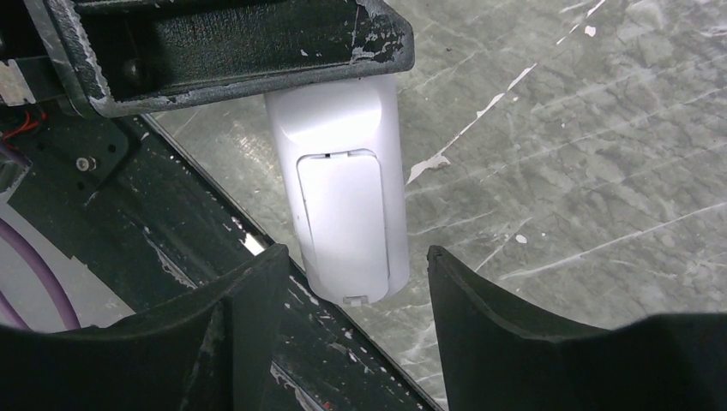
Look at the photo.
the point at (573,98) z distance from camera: 24.4 cm
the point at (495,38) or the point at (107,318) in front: The point at (495,38)
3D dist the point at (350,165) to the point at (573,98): 19.2 cm
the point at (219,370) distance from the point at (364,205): 7.0 cm
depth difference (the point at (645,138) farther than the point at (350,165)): 11.7 cm
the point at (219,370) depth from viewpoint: 8.3 cm
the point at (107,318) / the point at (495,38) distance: 36.3 cm
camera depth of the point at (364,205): 13.3 cm
